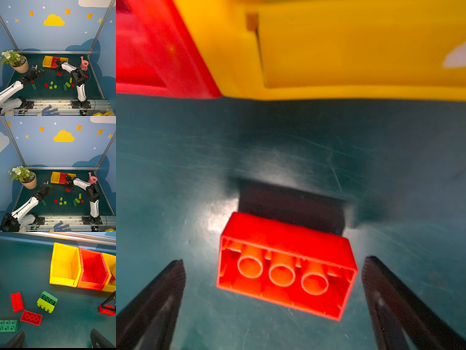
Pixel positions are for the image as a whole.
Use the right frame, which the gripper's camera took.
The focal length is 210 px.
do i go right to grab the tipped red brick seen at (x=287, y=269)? yes
